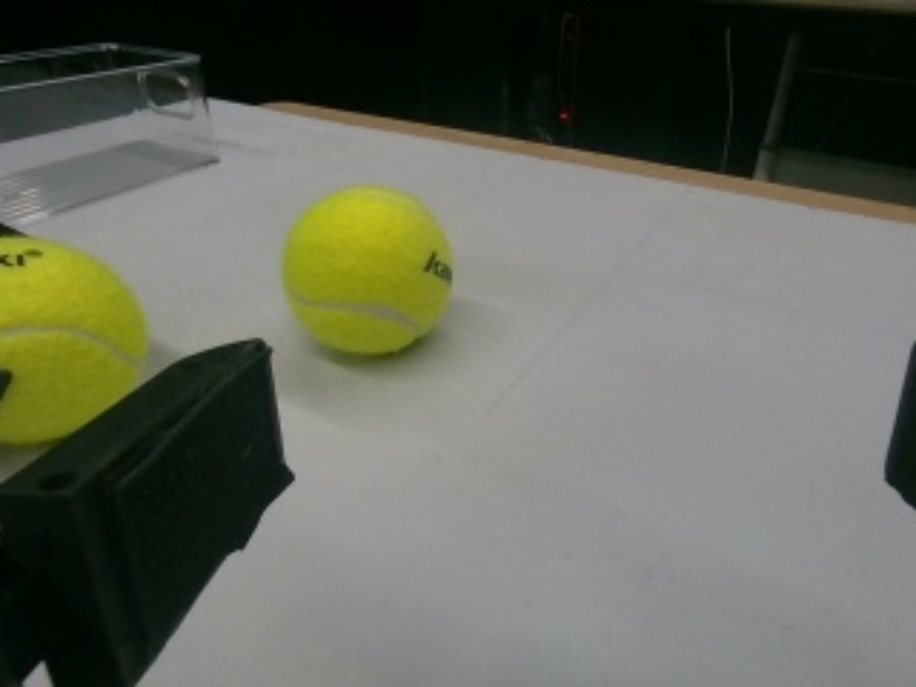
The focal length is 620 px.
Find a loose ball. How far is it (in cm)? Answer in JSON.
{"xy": [362, 264], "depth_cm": 21.6}
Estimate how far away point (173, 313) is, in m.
0.28
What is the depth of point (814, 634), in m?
0.16
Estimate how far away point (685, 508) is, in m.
0.19
